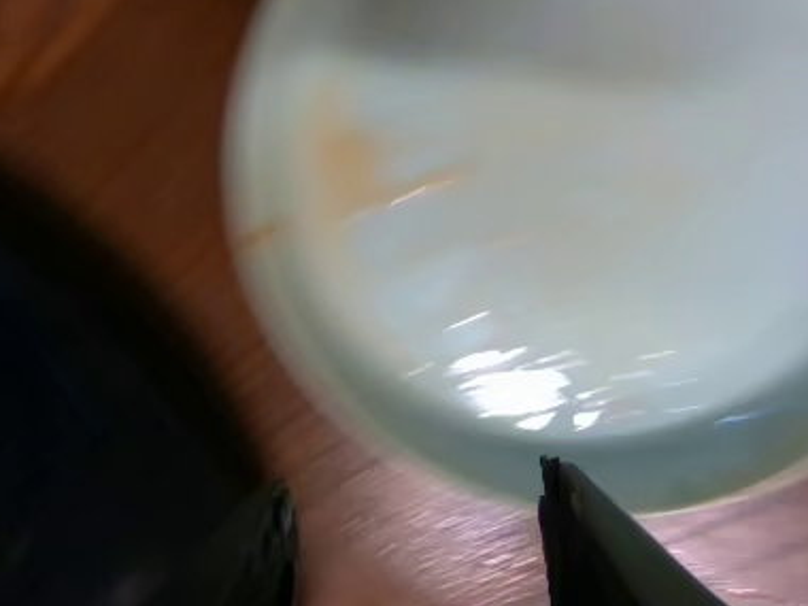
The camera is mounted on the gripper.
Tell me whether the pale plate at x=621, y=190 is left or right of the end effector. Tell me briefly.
To grasp the pale plate at x=621, y=190, the jaws have to slide right.
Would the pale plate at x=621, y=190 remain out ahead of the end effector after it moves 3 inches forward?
Yep
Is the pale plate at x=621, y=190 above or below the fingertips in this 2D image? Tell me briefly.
In the 2D image, the pale plate at x=621, y=190 is above the fingertips.
